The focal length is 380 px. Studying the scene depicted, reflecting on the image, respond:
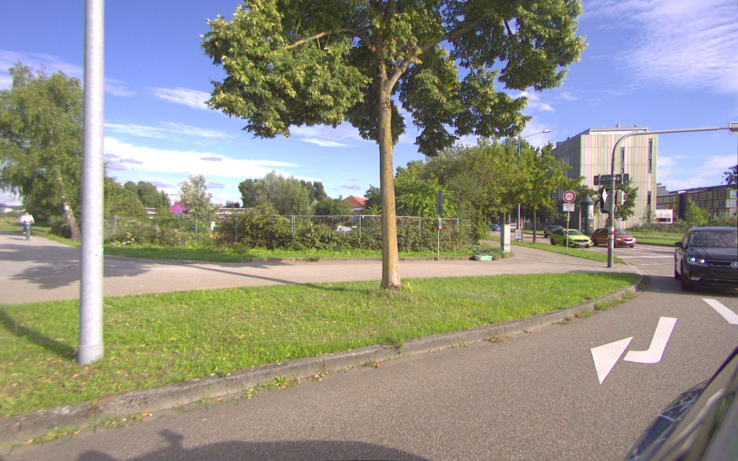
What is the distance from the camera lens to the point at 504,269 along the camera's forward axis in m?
12.9

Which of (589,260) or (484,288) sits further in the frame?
(589,260)

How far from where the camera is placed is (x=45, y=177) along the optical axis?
27.6 m

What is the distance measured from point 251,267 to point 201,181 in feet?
225

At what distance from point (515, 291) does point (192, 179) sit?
75.4 metres

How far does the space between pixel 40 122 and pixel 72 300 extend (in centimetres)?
2434

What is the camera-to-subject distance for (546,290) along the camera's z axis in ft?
28.4

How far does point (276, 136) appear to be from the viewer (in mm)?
6598

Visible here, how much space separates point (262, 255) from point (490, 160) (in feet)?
62.4

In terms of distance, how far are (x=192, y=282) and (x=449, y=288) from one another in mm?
5857

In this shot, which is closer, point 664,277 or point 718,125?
point 664,277

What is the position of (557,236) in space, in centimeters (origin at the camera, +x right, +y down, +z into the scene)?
(1647, 81, 3247)

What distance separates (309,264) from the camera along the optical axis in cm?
1268

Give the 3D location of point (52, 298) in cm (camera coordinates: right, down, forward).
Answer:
(-558, 124, 684)

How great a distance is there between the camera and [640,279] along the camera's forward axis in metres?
10.7

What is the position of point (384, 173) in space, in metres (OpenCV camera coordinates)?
(0.42, -1.01, 7.61)

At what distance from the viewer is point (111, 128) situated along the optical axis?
12.9 ft

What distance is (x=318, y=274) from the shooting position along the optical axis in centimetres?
1044

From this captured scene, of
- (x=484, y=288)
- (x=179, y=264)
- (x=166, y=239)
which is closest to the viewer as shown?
(x=484, y=288)

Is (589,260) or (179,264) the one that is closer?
(179,264)

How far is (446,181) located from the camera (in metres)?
26.5

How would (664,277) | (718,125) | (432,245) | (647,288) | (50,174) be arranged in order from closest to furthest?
(647,288) → (664,277) → (718,125) → (432,245) → (50,174)

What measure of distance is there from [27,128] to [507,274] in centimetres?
2959
